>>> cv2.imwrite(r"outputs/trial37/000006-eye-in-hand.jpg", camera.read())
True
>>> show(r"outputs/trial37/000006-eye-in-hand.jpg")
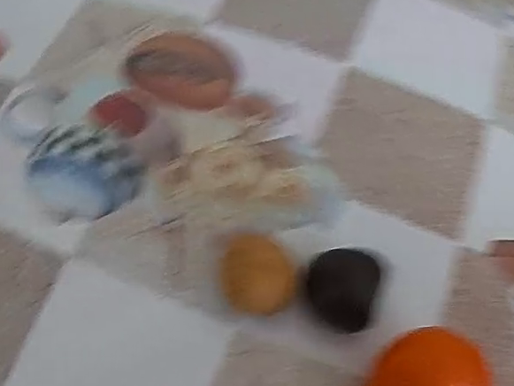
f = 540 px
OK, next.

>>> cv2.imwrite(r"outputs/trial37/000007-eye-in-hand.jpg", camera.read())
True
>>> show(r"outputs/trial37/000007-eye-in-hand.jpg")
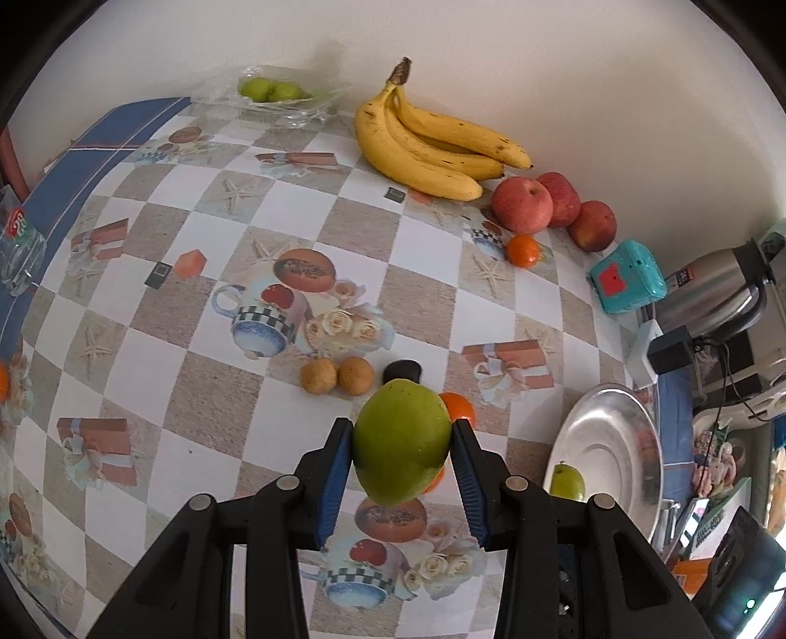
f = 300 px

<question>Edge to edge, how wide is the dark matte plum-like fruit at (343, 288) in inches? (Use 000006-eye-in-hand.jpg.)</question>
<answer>I'd say 1.1 inches.</answer>
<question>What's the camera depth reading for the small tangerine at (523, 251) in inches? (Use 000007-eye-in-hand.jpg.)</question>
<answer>The camera is 11.0 inches from the small tangerine at (523, 251).</answer>
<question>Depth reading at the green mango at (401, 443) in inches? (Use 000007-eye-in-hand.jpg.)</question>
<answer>Estimated at 4.0 inches.</answer>
